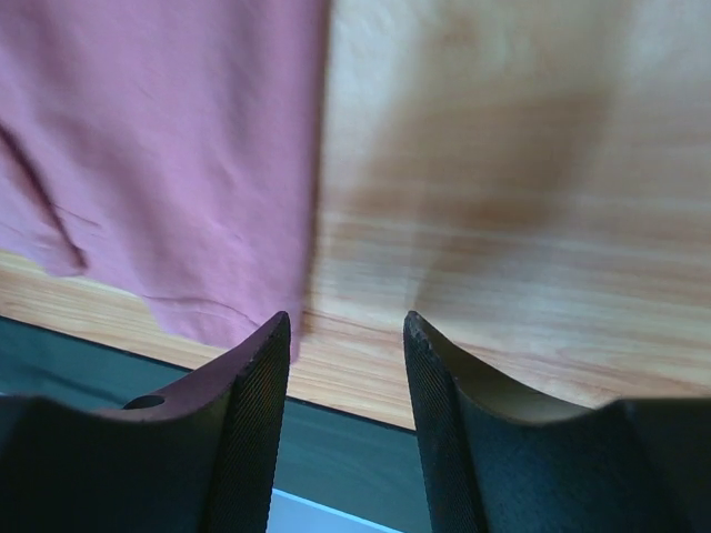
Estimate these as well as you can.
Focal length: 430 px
Q: Are the gripper and the dusty rose t-shirt at <159, 119> aligned to within 0.044 metres? Answer yes or no.
A: No
Q: Quick check: fingertips to the dusty rose t-shirt at <159, 119>, along the approach axis, how far (meters)?
A: Approximately 0.041 metres
